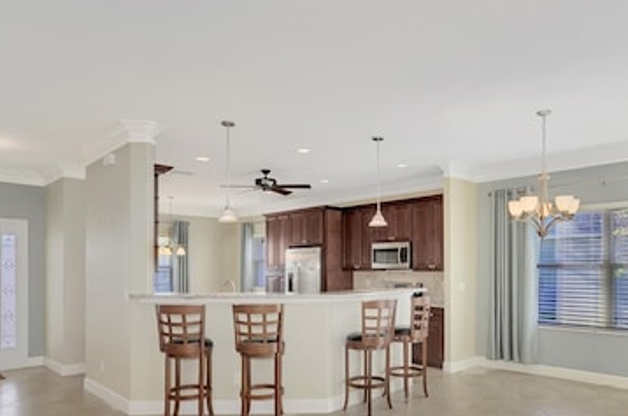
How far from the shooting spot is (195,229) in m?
10.7

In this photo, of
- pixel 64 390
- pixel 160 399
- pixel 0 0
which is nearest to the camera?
pixel 0 0

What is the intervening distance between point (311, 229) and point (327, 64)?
5.63m

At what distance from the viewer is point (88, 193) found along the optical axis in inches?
232

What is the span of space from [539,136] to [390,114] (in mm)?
1787

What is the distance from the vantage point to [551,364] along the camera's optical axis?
19.7 feet

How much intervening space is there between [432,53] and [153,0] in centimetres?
167

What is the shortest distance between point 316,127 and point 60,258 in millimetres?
4189

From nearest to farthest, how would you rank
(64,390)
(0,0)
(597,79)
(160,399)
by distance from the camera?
1. (0,0)
2. (597,79)
3. (160,399)
4. (64,390)

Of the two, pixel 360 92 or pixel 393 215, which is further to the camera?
pixel 393 215

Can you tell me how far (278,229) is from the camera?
31.7ft

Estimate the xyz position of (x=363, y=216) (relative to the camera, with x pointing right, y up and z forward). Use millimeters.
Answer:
(886, -179, 8502)

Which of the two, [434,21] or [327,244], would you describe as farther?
[327,244]

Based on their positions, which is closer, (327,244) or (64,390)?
(64,390)

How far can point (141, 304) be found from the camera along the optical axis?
16.0ft

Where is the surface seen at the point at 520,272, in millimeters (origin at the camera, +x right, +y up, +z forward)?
(2711, -860, 6258)

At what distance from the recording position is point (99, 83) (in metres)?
3.90

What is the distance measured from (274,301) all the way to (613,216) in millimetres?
4178

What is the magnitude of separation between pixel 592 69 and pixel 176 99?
3.15 metres

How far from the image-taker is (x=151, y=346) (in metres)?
4.86

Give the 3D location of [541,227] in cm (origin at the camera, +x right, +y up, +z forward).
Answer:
(226, -20, 476)

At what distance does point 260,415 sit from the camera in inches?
181

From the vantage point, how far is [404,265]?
299 inches
